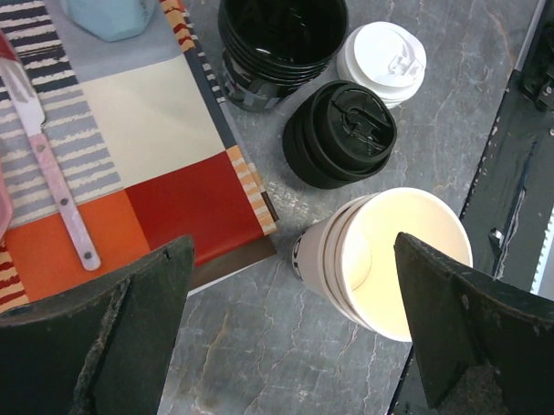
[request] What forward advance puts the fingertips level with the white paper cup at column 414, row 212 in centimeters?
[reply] 5.8
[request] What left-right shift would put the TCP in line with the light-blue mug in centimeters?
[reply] 13.3 left
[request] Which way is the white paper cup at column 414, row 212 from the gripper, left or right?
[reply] right
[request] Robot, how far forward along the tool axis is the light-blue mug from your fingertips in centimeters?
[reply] 19.1
